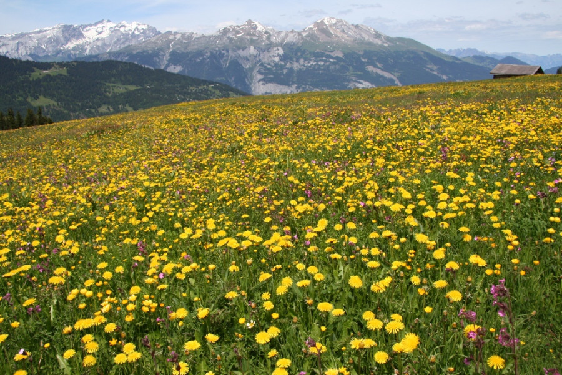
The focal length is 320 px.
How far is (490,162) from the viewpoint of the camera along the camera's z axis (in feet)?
24.0

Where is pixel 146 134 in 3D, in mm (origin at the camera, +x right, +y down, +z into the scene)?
(-7532, -2971, 17688)

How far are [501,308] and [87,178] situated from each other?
11974mm

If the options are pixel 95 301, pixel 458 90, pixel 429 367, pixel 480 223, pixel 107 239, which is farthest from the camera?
pixel 458 90

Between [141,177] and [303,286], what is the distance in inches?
299

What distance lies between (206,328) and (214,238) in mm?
1952

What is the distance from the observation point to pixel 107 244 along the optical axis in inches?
238

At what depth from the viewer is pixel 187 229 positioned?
211 inches

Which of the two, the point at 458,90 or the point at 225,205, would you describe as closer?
the point at 225,205

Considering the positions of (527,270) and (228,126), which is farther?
(228,126)

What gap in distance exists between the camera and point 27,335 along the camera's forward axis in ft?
11.5

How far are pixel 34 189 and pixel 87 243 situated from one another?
259 inches

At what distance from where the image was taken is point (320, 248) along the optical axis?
15.2 ft

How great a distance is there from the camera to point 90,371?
2938mm

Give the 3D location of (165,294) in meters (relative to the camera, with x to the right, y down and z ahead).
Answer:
(-1.45, 1.35, 3.98)

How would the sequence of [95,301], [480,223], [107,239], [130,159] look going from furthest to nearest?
[130,159] → [107,239] → [480,223] → [95,301]

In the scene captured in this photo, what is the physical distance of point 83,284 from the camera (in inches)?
176

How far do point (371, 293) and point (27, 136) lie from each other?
29.2 meters

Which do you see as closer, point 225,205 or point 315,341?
point 315,341

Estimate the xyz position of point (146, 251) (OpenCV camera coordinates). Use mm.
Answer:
(-2334, 1105, 5480)

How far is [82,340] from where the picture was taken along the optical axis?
3051 mm

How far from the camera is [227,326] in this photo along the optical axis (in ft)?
11.6

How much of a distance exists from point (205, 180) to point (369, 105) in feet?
42.1
